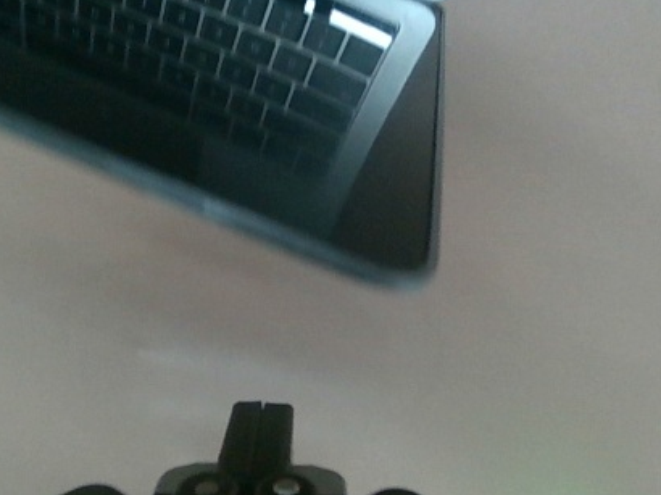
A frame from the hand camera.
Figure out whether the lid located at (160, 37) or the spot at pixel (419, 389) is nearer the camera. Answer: the lid located at (160, 37)
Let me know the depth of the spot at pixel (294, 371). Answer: approx. 383 mm
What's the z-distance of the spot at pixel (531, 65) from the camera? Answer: approx. 272 mm
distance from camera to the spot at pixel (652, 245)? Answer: approx. 308 mm
